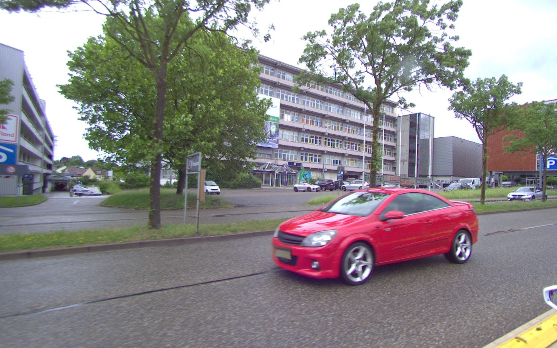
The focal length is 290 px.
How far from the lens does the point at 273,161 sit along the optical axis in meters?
60.8

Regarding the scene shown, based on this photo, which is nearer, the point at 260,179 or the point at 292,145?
the point at 260,179

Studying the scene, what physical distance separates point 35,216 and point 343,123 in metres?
71.1

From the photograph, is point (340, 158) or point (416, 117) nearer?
point (416, 117)

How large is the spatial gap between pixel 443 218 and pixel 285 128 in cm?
6029

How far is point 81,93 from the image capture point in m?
15.7

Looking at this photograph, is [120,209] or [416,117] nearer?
[120,209]

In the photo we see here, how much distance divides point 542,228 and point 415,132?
19.1 metres

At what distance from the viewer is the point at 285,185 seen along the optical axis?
5256cm

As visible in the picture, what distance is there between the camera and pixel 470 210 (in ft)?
18.6

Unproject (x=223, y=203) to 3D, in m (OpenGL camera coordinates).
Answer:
(-3.40, -1.54, -16.97)

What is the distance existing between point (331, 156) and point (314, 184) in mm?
35647

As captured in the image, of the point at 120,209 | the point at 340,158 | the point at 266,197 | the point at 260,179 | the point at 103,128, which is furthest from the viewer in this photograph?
the point at 340,158

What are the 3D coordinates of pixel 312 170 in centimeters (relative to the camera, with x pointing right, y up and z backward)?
(778, 139, -6938)

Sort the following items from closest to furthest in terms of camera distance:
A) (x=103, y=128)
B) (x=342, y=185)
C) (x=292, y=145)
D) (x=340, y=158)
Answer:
(x=103, y=128), (x=342, y=185), (x=292, y=145), (x=340, y=158)

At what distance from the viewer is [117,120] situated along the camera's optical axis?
49.0ft

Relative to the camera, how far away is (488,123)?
16.9m

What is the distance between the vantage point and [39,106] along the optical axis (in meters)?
54.4

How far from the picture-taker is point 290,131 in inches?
2590

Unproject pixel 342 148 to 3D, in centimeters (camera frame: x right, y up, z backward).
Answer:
(1598, 700, -7394)

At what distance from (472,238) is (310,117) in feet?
214

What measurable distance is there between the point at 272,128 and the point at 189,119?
155 ft

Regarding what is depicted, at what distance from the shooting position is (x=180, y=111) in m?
15.2
